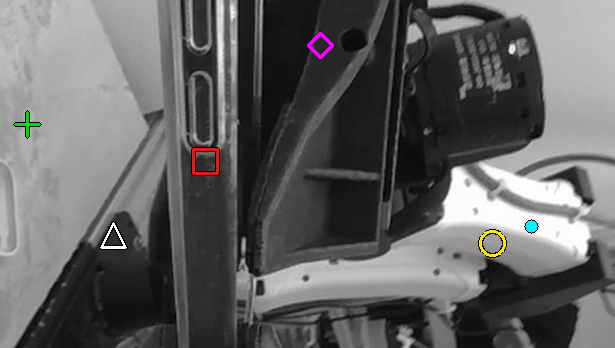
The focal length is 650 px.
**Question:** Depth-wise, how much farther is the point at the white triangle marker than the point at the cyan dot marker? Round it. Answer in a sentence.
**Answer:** From the camera, the point at the white triangle marker is more distant than the point at the cyan dot marker by 0.15 m.

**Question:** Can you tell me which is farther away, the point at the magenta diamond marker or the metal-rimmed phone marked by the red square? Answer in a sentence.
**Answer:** When the point at the magenta diamond marker and the metal-rimmed phone marked by the red square are compared by camera distance, the farther is the point at the magenta diamond marker.

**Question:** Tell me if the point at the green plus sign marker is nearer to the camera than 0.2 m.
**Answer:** No

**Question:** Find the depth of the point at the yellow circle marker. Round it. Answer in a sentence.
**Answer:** Along the camera's viewing axis, the point at the yellow circle marker is 0.46 m out.

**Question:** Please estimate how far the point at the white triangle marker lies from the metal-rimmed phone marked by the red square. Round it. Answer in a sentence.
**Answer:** Measured in 3D, the distance from the point at the white triangle marker to the metal-rimmed phone marked by the red square is 0.53 m.

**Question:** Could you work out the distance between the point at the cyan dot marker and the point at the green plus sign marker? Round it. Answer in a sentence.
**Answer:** From the point at the cyan dot marker to the point at the green plus sign marker it is 0.40 m.

